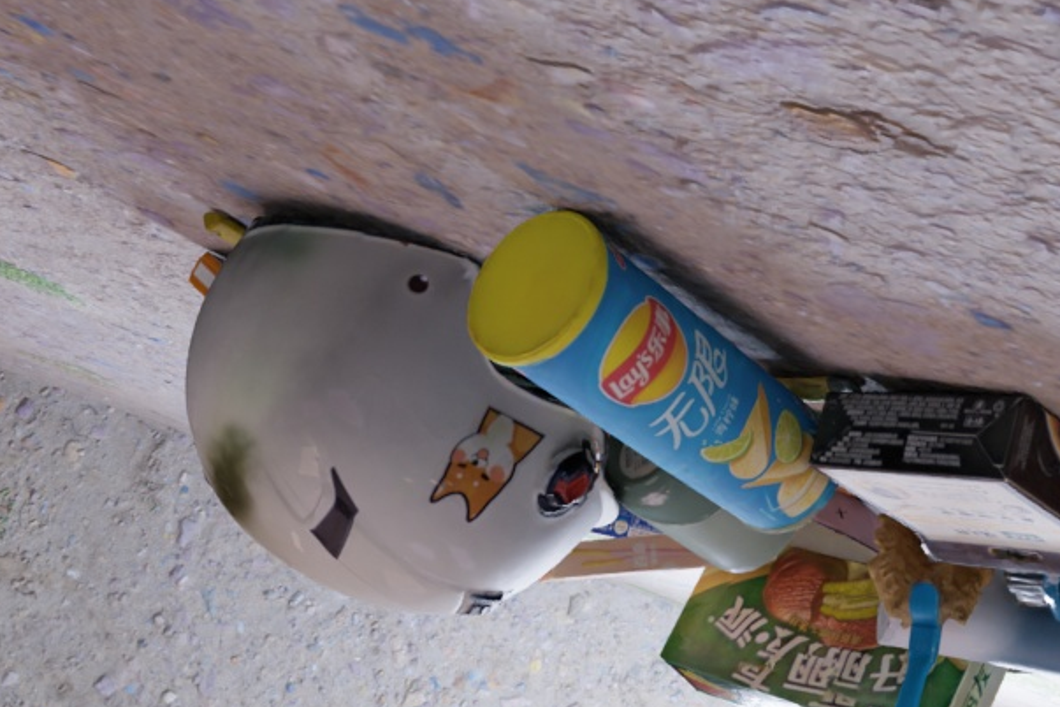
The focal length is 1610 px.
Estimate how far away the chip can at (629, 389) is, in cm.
74.8
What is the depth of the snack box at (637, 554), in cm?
112.9
